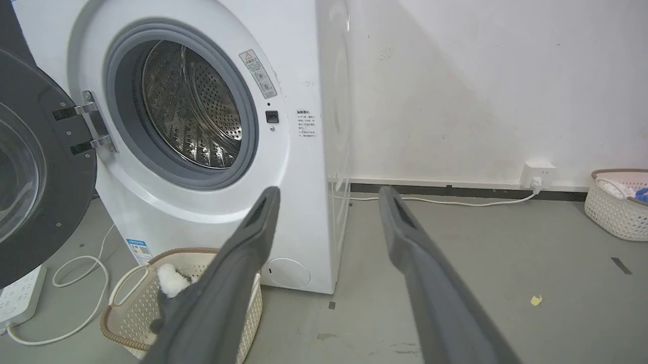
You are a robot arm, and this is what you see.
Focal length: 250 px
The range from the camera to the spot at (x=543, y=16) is 68.5 cm.
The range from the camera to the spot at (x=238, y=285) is 6.9 cm.
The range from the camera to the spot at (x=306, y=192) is 48.7 cm.
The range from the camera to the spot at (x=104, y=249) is 88.0 cm.
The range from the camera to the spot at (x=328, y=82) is 43.6 cm.
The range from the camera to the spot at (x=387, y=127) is 92.6 cm.
